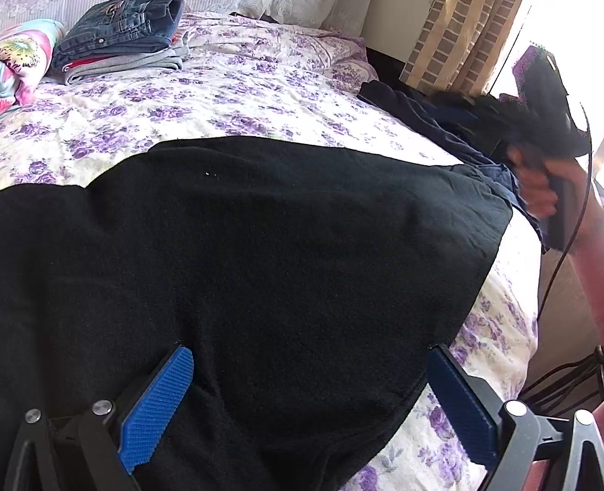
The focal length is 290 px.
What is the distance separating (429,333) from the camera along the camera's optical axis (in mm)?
152

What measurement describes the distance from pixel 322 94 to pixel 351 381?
0.579 meters

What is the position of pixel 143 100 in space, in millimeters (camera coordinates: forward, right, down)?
(297, -206, -194)

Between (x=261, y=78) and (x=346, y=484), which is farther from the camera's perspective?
(x=261, y=78)

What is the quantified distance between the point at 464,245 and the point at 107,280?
278 millimetres

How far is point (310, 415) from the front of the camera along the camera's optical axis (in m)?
0.100

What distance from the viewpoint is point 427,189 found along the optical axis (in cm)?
29.5

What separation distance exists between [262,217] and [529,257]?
1.272 ft

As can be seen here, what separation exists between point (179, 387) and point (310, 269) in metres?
0.096

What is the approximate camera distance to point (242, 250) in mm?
152

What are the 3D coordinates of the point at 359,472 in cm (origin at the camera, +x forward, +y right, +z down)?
(9.0, 2.4, 9.4)

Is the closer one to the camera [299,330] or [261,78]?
[299,330]

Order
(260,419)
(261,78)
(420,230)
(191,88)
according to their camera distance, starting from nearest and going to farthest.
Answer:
1. (260,419)
2. (420,230)
3. (191,88)
4. (261,78)

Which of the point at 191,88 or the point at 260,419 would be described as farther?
the point at 191,88

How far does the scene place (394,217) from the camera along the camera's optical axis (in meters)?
0.225

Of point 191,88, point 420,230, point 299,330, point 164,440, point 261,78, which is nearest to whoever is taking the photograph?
point 164,440

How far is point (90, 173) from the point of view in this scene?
168 mm

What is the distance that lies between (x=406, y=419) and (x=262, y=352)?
78mm

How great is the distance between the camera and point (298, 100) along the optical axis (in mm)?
469

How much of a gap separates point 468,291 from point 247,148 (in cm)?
21.3

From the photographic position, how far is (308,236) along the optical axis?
17.8 cm

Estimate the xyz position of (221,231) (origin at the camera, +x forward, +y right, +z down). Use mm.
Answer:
(154, -45, -8)

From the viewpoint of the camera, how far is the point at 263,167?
0.210 meters
